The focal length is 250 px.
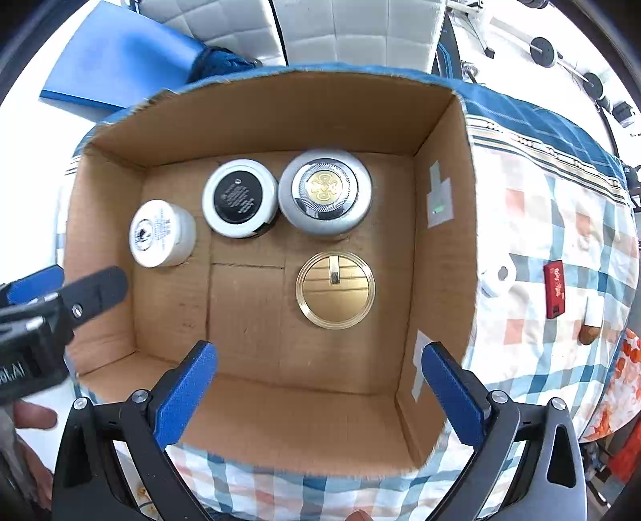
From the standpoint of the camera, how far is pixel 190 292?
23.8cm

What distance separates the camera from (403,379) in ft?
0.668

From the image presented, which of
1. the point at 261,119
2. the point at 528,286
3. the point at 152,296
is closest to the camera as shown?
the point at 261,119

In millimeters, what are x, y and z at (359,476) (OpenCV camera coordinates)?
(26, 130, 116)

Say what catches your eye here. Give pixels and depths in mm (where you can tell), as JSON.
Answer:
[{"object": "gold lid", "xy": [335, 289], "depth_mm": 193}, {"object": "checked cloth", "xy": [533, 225]}, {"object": "white jar", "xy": [162, 233], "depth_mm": 198}, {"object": "black-topped jar", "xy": [239, 197], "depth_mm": 204}, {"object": "red stick", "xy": [555, 289]}]

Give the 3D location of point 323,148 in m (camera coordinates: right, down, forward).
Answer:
(0.004, -0.091, 0.166)

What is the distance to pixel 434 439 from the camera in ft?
0.384

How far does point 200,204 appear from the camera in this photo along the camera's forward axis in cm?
23.4

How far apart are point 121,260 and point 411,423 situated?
340 mm

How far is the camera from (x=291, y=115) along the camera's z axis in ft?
0.530

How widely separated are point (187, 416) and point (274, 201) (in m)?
0.175

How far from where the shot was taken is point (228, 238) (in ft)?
0.772

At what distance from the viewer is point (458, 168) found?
12.4 centimetres

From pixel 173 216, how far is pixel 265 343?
150mm

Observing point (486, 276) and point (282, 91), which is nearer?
point (282, 91)

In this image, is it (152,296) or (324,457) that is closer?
(324,457)

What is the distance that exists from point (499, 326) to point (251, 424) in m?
0.257

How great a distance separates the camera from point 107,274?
205mm
